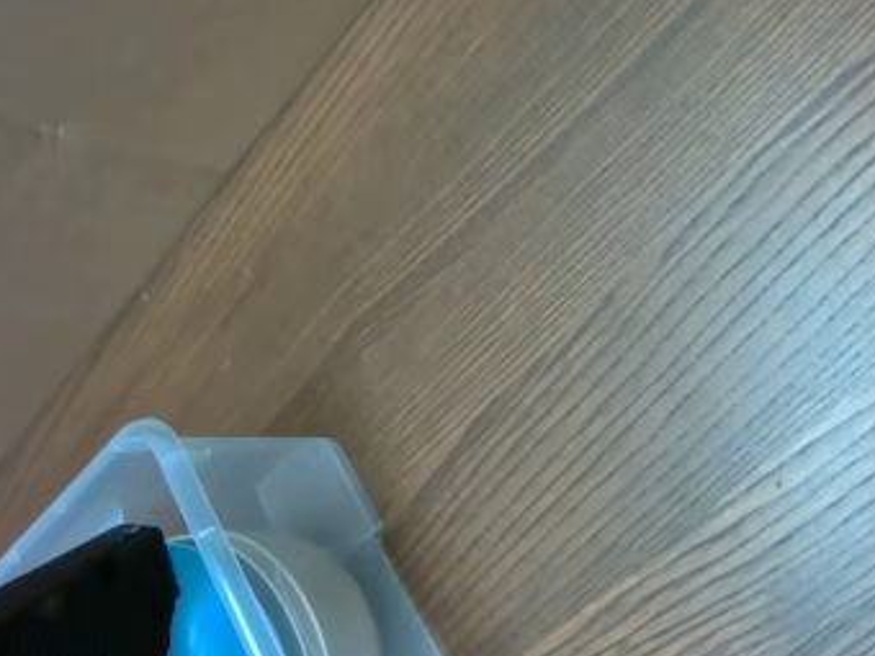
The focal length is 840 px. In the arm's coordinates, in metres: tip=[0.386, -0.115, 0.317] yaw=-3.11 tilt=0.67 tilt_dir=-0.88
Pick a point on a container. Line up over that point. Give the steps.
Container: at (250, 500)
Spot straight below the gripper: (865, 397)
Gap right in the picture ≈ -0.328 m
Gap up in the picture ≈ -0.068 m
Picture right, in the arm's axes = (cos(yaw), sin(yaw)) = (cos(-3.11), sin(-3.11)) = (-1.000, -0.032)
Picture up, in the arm's axes = (-sin(yaw), cos(yaw)) = (0.032, -1.000)
Move = gap right × picture right + gap up × picture up = -0.328 × (-1.000, -0.032) + (-0.068) × (0.032, -1.000) = (0.326, 0.078) m
Goal = tip + move = (0.386, -0.115) + (0.326, 0.078) = (0.712, -0.037) m
Length of the move = √(0.326² + 0.078²) = 0.335 m
Lined up to begin with (within 0.02 m)? 0.335 ≥ 0.02, so no
